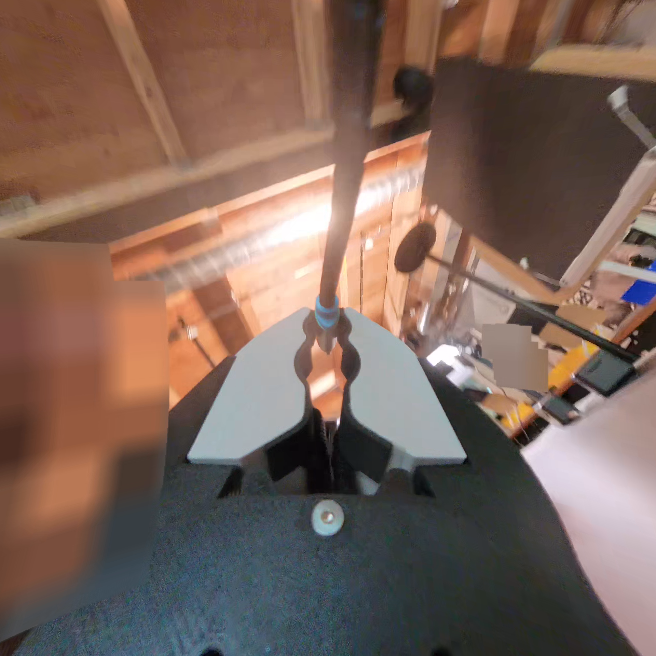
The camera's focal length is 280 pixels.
How far is the spot at [342, 224] from me, looking through this camera?
(1) 0.04 m
(2) 0.15 m
(3) 0.08 m
(3) 0.08 m
Give me the depth of the spot at [265, 110].
(1) 1.33 m
(2) 0.45 m
(3) 0.78 m
(4) 2.28 m
(4) 2.28 m
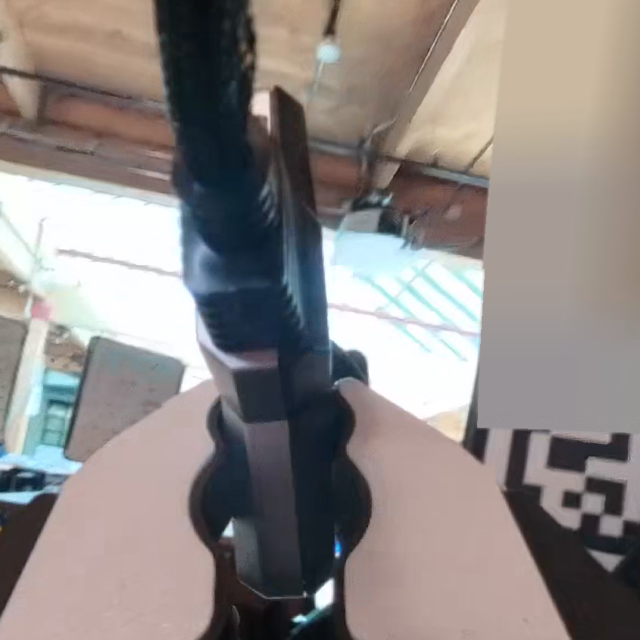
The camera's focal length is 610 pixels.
How far is the spot at [209, 441] from me, looking through this camera?
(1) 0.02 m
(2) 0.01 m
(3) 0.05 m
(4) 0.10 m
(4) 0.10 m
Give me the depth of the spot at [392, 463].
(1) 0.20 m
(2) 0.10 m
(2) 0.10 m
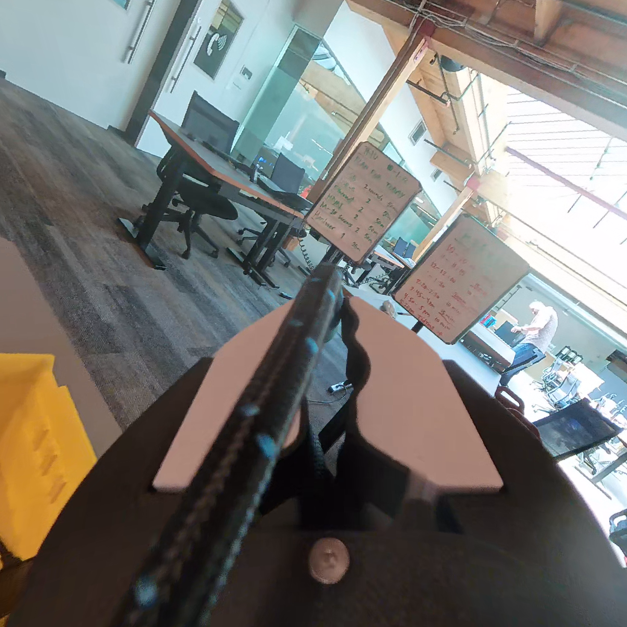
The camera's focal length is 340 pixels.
How far is the spot at [555, 391] from me, looking through this camera?
(1) 7.98 m
(2) 4.74 m
(2) 4.74 m
Give me the depth of the spot at [461, 90].
(1) 8.74 m
(2) 4.78 m
(2) 4.78 m
